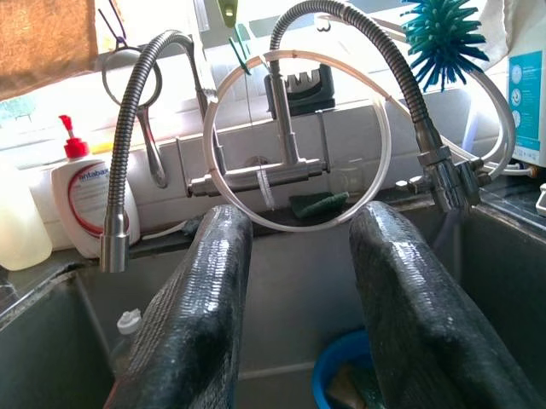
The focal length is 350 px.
(1) Check whether the distance from the camera to the faucet at (285, 128) is below 100 centimeters. True or false?
Solution: True
(2) How much distance separates the camera from the spot at pixel (375, 36)?
Solution: 28.2 centimeters
(3) What's the length of the vector from the faucet at (285, 128) to the spot at pixel (171, 208)?
Solution: 20.3 centimeters
(4) The spot at pixel (14, 255) is how far from the spot at pixel (273, 304)?
Solution: 36.1 centimeters
(5) Give the 3D distance separating the spot at pixel (375, 36) and the spot at pixel (316, 285).
Solution: 30.8 centimeters
(6) i need the depth for the spot at pixel (214, 305)
Solution: 6.0 centimeters
(7) Give the depth of the spot at pixel (171, 208) relative to the camera.
Solution: 48.7 centimeters
